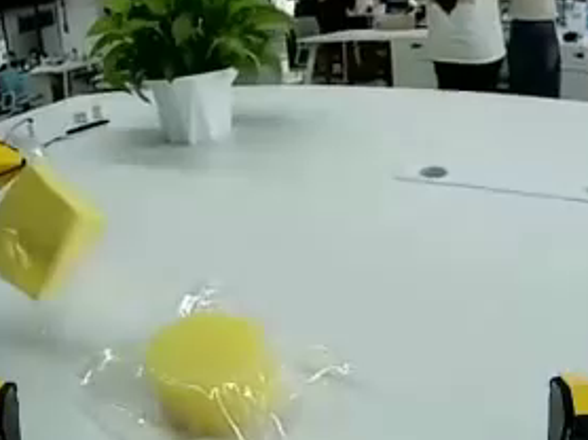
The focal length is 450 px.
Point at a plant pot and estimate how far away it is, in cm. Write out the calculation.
Pixel: (193, 104)
Opposite edges: (160, 114), (231, 102)
Size in the image = √((231 − 160)² + (114 − 102)²) = 72 px
Actual size ≈ 13.2 cm
Distance from the camera = focal length × actual size / size in the image = 450 × 13.2 / 72 = 82.5 cm
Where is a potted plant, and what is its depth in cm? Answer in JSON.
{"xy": [180, 41], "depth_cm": 66.8}
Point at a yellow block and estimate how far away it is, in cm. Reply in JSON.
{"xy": [43, 225], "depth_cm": 27.6}
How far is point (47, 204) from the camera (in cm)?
28.1
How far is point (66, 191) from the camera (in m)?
0.294
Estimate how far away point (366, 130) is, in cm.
77.9
